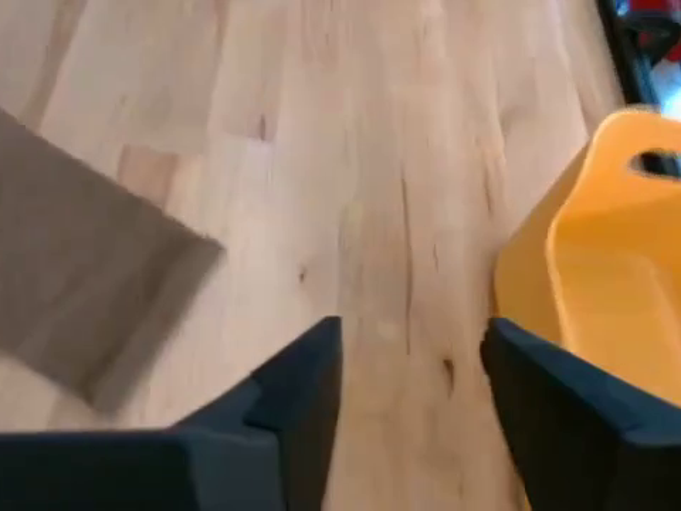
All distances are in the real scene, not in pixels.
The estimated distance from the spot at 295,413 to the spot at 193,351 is 19.1 centimeters.
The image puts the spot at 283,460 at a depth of 6.1 centimeters.
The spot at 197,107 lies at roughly 30.0 centimeters from the camera.
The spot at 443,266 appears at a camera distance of 29.7 centimeters.
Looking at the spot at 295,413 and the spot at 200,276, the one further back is the spot at 200,276.
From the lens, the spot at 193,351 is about 24.2 centimeters away.
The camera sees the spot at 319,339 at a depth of 9.2 centimeters.
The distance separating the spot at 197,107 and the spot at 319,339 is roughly 25.1 centimeters.
